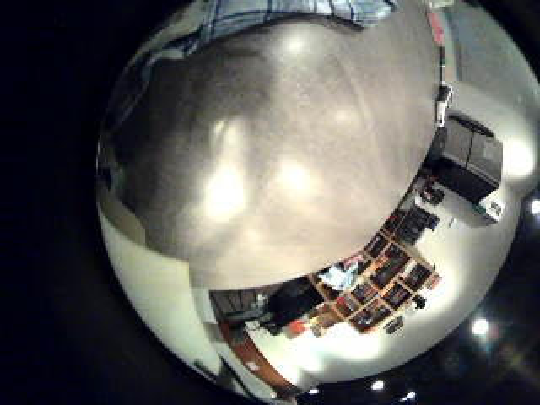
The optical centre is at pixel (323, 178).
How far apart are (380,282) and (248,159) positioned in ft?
7.621

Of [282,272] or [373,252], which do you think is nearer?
[282,272]

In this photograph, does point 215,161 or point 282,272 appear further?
point 282,272

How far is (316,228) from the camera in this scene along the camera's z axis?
0.178 m

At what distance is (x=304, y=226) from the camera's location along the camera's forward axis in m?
0.159

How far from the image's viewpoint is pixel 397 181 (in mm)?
339

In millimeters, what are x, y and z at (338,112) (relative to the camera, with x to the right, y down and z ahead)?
(14, -63, 111)

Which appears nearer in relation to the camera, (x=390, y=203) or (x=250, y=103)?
(x=250, y=103)

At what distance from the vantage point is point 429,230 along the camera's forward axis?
4.690 ft

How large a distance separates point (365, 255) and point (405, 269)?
0.630 m

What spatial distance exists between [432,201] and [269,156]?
2147mm

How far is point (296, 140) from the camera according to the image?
100 millimetres

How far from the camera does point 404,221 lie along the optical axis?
5.472ft

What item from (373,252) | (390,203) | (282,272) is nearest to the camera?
(282,272)

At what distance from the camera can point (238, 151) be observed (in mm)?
75

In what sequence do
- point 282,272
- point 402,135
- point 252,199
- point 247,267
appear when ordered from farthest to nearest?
point 402,135, point 282,272, point 247,267, point 252,199

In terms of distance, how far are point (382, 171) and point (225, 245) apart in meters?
0.265

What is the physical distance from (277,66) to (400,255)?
7.350ft

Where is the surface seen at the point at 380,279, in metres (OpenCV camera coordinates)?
(0.871, 1.558, 1.515)

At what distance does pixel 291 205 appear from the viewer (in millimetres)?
128

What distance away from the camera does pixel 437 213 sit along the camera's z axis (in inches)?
55.16

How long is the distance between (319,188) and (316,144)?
0.052m

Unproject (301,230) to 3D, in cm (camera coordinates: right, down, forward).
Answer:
(-3.0, 6.8, 15.7)
